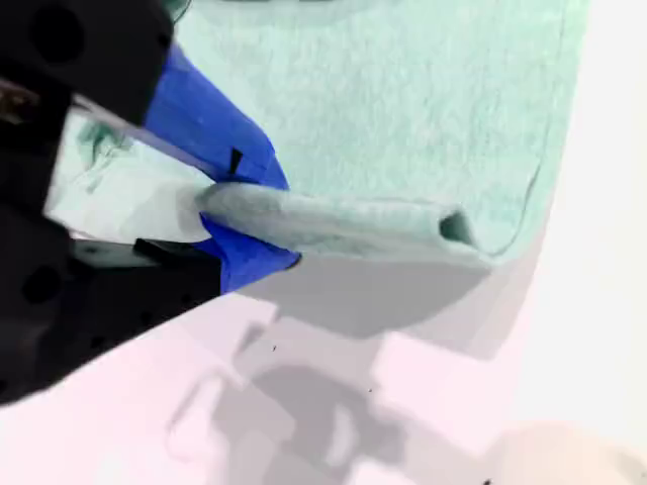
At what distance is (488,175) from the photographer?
14.0 centimetres

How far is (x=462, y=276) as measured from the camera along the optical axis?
14.5 centimetres

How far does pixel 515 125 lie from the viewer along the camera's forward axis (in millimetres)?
142

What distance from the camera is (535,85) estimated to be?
142 millimetres

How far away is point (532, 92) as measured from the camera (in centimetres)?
14.2

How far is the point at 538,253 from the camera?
0.134m
